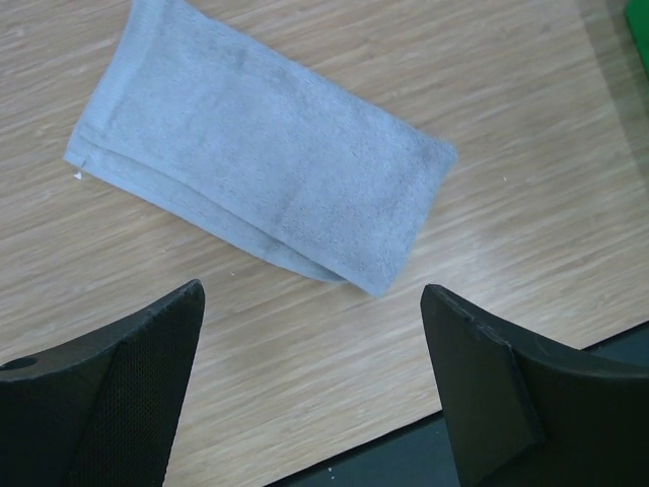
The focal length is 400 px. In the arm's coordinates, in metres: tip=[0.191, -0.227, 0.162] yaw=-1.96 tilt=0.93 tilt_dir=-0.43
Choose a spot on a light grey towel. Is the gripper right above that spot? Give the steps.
Light grey towel: pixel (201, 122)
Spot straight below the gripper: (306, 280)
Offset right in the picture ≈ -0.074 m
Offset up in the picture ≈ 0.110 m
Picture right, in the arm's axes = (cos(yaw), sin(yaw)) = (cos(-1.96), sin(-1.96)) = (-0.379, -0.925)
Picture up, in the arm's axes = (-sin(yaw), cos(yaw)) = (0.925, -0.379)
Move = offset right · picture right + offset up · picture up = -0.074 · (-0.379, -0.925) + 0.110 · (0.925, -0.379) = (0.130, 0.027) m
Target = tip + move = (0.191, -0.227) + (0.130, 0.027) = (0.321, -0.200) m
Distance to move = √(0.130² + 0.027²) = 0.133 m
Lined up (within 0.02 m)? 0.133 ≥ 0.02, so no
